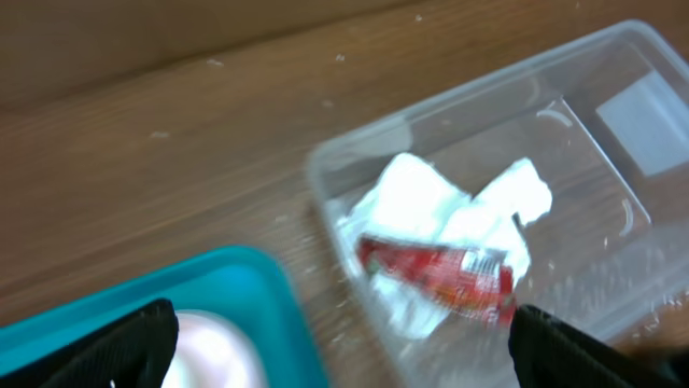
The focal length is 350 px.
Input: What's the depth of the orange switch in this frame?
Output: not found
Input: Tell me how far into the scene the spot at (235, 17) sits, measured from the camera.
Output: 13.2 inches
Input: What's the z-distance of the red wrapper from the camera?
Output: 11.0 inches
